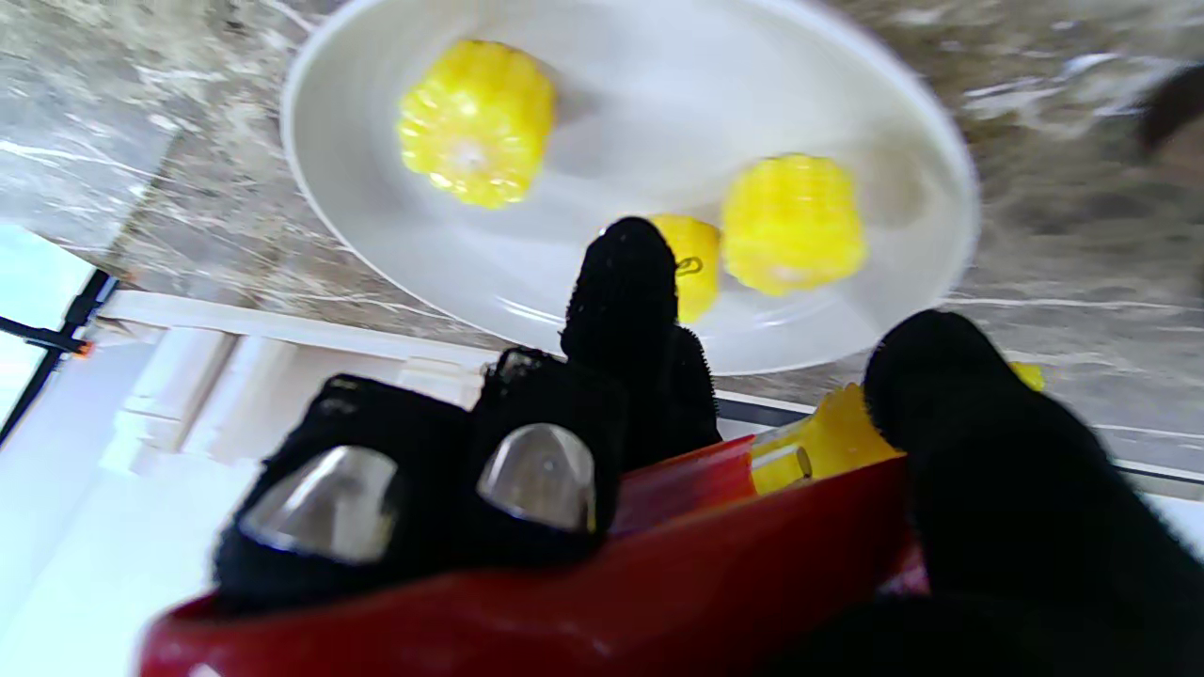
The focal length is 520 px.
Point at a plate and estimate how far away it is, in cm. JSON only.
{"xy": [708, 86], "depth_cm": 15.9}
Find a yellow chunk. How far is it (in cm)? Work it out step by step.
Position in the image: (474, 125)
Opposite edges: (442, 189), (512, 49)
Apparent span = √((512 − 442)² + (189 − 49)²) = 157 px
True span ≈ 4.9 cm
Distance from the camera = focal length × true span / apparent span = 520 × 4.9 / 157 = 16.2 cm
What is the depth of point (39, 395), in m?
0.706
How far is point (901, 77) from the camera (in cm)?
10.9
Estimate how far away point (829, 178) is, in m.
0.170
